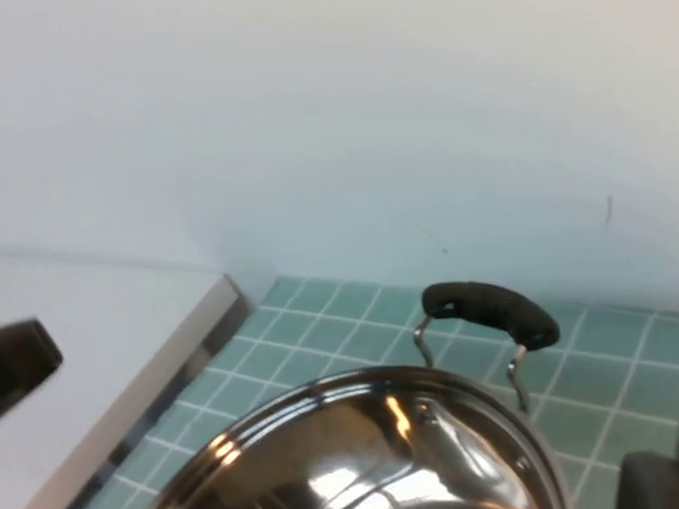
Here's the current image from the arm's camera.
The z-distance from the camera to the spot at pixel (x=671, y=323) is 54.9 centimeters.
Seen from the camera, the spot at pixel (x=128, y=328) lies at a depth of 89.8 centimeters.
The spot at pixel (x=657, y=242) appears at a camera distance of 53.9 centimeters.
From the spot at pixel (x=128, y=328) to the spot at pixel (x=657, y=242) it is 58.0 centimeters.
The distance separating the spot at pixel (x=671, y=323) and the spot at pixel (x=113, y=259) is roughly 68.0 centimeters.
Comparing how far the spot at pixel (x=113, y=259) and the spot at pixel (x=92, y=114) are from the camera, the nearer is the spot at pixel (x=92, y=114).
